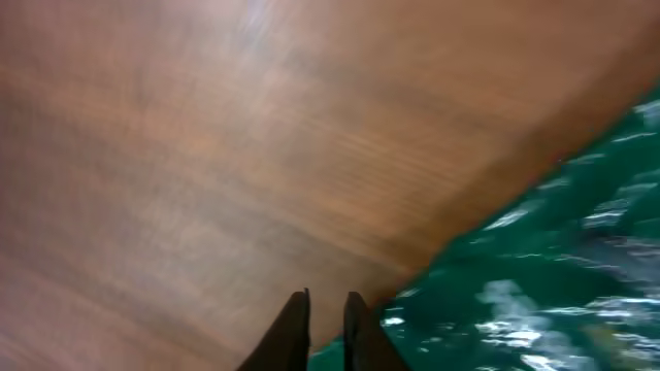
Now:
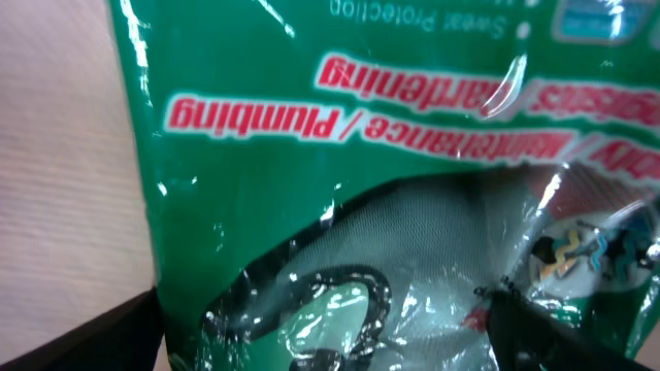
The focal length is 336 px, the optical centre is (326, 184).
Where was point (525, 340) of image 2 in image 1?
on the gripper
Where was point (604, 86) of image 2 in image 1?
out of view
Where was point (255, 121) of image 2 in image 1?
out of view
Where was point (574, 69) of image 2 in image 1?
out of view
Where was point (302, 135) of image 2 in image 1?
out of view
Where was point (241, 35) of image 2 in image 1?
out of view
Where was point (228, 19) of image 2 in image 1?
out of view
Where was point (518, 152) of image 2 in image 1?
out of view
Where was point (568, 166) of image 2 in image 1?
out of view
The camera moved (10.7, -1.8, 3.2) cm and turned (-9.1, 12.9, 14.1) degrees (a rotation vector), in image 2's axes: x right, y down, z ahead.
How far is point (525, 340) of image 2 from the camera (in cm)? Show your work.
Match in image 1: it moves with the camera, so can't triangulate
Depth: about 7.7 cm
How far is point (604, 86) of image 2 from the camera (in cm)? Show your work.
Match in image 1: out of view, so can't triangulate
Depth: about 7.7 cm
